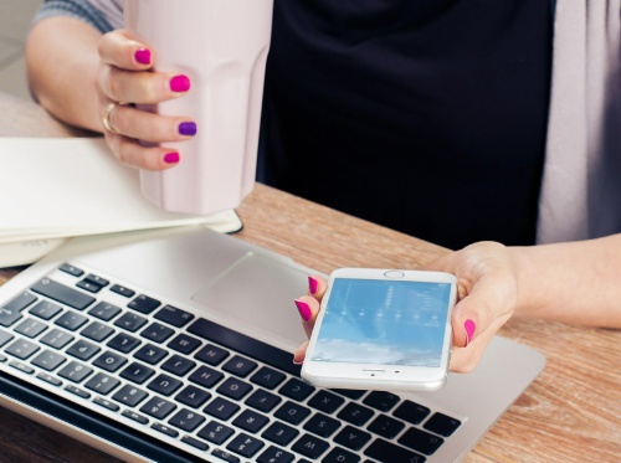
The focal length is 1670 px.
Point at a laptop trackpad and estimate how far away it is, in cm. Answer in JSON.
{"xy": [258, 294], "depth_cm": 98.8}
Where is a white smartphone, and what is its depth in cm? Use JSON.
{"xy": [383, 330], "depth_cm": 87.0}
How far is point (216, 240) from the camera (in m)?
1.038
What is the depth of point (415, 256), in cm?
105.5
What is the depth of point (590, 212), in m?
1.213
